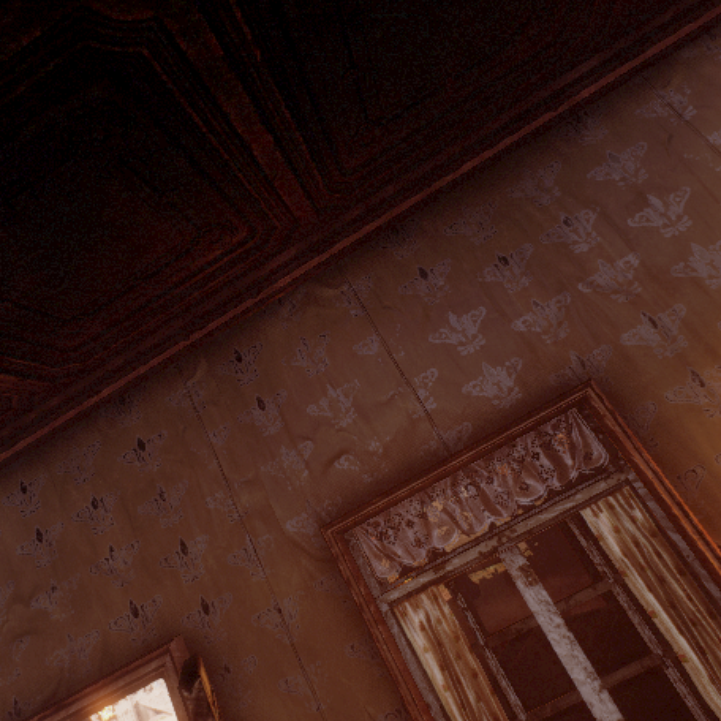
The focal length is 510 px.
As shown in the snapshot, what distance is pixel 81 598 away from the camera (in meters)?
2.95

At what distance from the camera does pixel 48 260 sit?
6.69 ft

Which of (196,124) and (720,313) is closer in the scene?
(196,124)

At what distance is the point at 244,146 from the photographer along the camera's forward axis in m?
2.07

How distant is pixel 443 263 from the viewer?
293cm

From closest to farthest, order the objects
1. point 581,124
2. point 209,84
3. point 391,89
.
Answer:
point 209,84
point 391,89
point 581,124

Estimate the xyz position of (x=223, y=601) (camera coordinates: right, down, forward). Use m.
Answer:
(-0.77, 1.32, 2.81)

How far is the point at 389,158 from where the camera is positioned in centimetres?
273

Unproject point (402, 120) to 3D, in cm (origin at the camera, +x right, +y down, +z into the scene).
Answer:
(20, -120, 249)

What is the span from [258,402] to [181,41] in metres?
1.93

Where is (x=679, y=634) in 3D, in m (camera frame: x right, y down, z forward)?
(1.36, 1.17, 2.41)

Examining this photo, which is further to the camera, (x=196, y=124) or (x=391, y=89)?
(x=391, y=89)

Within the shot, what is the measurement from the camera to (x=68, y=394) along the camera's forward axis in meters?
3.11

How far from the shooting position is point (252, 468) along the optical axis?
9.56 ft

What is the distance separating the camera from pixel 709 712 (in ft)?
9.14

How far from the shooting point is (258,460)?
115 inches

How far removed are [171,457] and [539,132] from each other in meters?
2.87

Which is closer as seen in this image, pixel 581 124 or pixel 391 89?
pixel 391 89

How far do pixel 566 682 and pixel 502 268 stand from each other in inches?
89.1

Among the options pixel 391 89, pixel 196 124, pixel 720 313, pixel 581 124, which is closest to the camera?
pixel 196 124

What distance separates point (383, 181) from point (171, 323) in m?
1.55

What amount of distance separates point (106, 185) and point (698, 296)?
9.20 ft

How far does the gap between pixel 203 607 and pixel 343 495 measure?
1.01m
